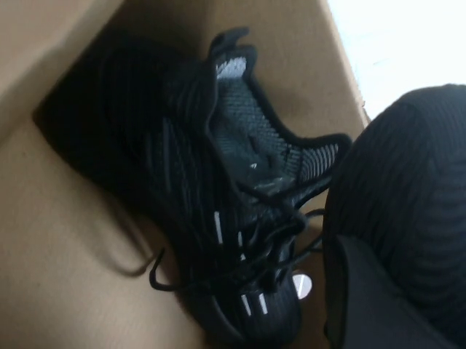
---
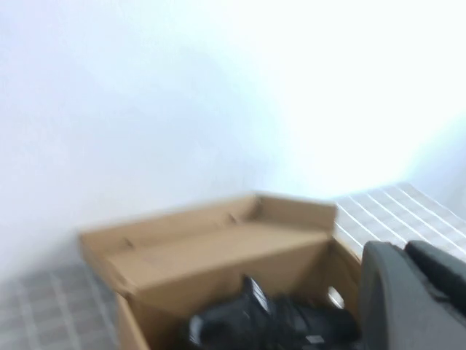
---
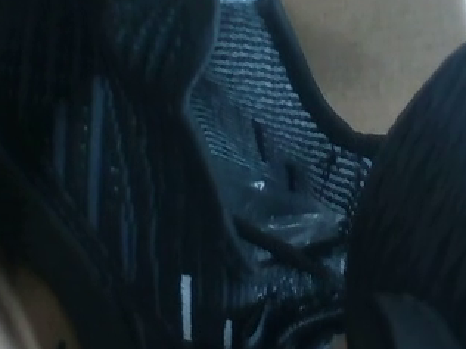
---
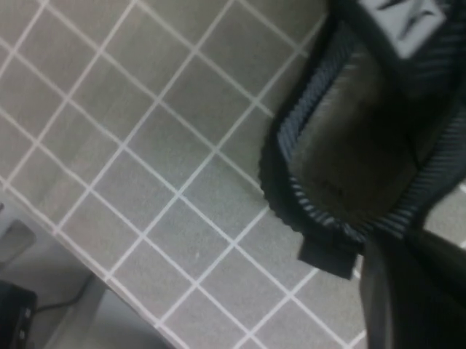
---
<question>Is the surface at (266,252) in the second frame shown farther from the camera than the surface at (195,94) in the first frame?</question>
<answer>Yes.</answer>
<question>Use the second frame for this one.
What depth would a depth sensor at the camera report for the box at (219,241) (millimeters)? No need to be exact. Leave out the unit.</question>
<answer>693</answer>
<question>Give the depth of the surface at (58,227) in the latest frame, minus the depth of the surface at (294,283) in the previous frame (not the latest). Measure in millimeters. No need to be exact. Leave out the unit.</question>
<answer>76</answer>
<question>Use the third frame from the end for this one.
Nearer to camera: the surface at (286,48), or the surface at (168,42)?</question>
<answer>surface at (168,42)</answer>
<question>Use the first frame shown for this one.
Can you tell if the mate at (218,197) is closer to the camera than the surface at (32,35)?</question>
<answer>No.</answer>
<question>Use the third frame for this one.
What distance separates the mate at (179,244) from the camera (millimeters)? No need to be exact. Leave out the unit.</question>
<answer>214</answer>
